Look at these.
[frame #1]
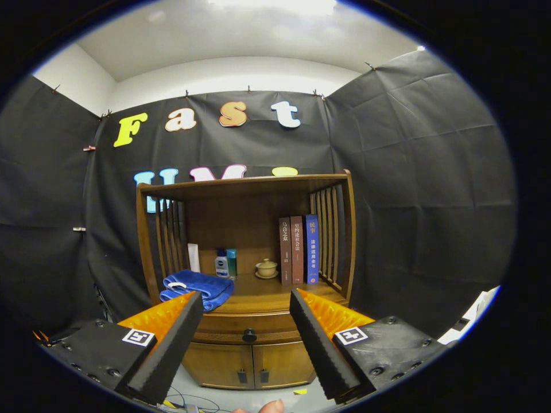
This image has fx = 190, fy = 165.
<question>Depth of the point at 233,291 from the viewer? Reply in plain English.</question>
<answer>Its depth is about 0.545 metres.</answer>
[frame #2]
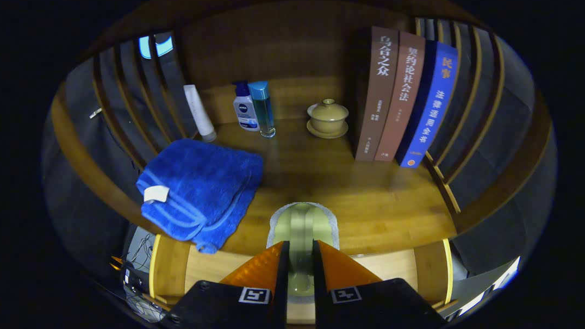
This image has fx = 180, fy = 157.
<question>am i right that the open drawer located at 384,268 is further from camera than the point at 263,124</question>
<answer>no</answer>
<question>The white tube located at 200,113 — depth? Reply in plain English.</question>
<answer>0.340 metres from the camera.</answer>
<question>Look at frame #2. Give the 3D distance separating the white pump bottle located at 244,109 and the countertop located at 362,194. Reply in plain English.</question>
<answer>Around 0.304 metres, point to point.</answer>
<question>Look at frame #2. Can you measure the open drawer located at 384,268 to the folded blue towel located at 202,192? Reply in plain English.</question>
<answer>Approximately 0.349 metres.</answer>
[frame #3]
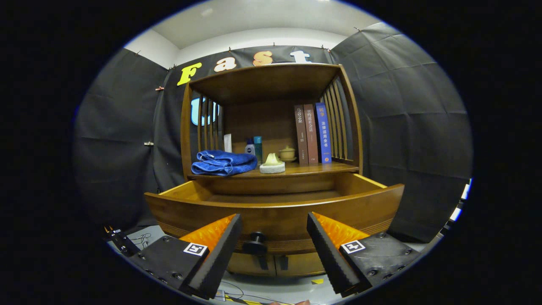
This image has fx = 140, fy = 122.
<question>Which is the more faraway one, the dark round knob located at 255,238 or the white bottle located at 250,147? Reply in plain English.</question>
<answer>the white bottle</answer>
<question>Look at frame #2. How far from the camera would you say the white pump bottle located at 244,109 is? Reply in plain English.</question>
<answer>Close to 0.359 metres.</answer>
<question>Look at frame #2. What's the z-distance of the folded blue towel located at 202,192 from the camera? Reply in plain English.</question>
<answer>Its depth is about 0.217 metres.</answer>
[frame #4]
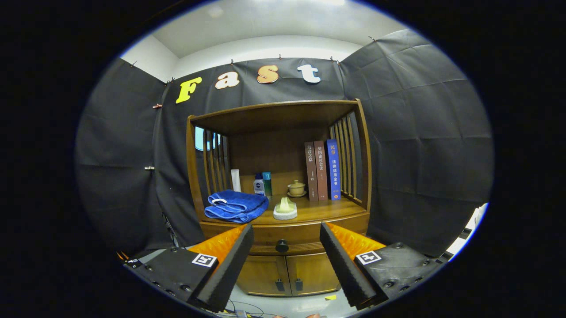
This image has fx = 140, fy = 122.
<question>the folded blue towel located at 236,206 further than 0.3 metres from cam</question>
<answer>yes</answer>
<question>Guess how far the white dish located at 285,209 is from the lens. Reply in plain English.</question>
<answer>Approximately 0.411 metres.</answer>
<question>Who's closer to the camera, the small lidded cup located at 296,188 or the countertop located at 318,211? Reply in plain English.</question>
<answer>The countertop, I think.</answer>
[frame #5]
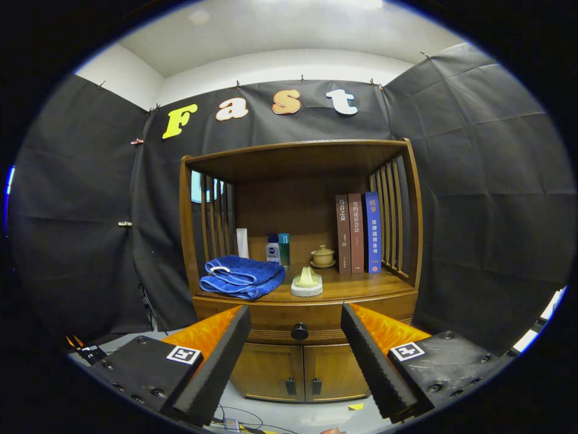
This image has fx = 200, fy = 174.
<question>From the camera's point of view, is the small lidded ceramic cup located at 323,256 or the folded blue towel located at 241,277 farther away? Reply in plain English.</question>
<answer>The small lidded ceramic cup is the farther one.</answer>
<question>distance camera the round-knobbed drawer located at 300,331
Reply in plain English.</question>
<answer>About 0.347 metres from the camera.</answer>
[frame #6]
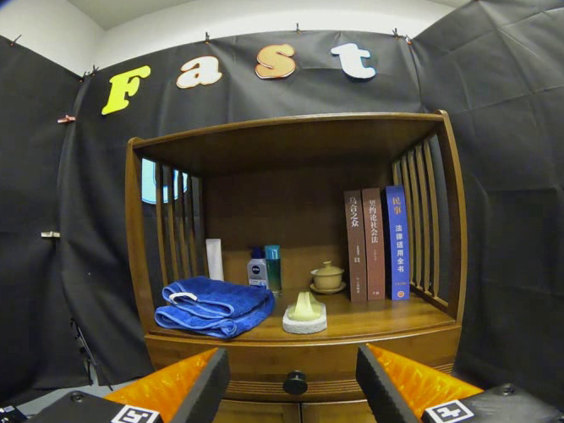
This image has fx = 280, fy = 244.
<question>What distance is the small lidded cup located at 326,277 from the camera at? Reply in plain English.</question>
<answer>Approximately 0.619 metres.</answer>
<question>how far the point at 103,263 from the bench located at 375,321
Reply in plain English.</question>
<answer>I get 1.194 metres.</answer>
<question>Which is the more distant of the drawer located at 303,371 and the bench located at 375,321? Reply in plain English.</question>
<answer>The bench is farther.</answer>
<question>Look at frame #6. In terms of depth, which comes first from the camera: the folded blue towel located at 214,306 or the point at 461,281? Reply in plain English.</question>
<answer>The point at 461,281, it seems.</answer>
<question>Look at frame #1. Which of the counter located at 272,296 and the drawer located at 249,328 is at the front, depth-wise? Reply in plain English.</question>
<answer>The closer one is the drawer.</answer>
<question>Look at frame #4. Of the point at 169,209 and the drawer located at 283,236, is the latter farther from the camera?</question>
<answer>no</answer>
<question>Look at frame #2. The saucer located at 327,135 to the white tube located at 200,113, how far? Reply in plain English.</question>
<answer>Best guess: 0.281 metres.</answer>
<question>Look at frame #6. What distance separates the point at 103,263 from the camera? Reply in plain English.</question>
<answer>About 1.077 metres.</answer>
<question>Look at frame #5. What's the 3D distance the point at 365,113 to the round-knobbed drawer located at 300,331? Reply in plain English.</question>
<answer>1.423 metres</answer>
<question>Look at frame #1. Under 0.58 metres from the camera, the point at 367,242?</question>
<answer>no</answer>
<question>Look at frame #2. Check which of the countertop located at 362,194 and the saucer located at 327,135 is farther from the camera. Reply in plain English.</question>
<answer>The saucer, it's more distant.</answer>
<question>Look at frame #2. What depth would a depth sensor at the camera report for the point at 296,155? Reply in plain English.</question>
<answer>Approximately 0.335 metres.</answer>
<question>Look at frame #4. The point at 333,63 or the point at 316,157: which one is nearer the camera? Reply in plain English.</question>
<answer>The point at 316,157 is closest.</answer>
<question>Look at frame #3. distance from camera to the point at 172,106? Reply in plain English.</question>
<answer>Looks like 0.989 metres.</answer>
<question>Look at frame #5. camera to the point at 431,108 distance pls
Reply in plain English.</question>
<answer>Somewhere near 0.744 metres.</answer>
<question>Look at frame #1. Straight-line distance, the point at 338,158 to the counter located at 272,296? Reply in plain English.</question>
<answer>It's about 1.103 metres.</answer>
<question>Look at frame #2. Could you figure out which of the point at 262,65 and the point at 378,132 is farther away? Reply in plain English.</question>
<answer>The point at 262,65 lies farther out.</answer>
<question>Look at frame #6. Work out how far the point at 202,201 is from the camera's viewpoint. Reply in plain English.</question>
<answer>That's 0.762 metres.</answer>
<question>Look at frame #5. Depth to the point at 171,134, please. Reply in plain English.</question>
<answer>The point at 171,134 sits about 1.132 metres away.</answer>
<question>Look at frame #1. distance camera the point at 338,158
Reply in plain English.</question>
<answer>About 1.235 metres from the camera.</answer>
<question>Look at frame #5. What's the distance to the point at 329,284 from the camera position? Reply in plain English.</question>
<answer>Approximately 0.478 metres.</answer>
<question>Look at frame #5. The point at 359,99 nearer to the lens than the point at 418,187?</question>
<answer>no</answer>
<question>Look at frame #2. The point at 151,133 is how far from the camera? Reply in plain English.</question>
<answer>Estimated at 0.254 metres.</answer>
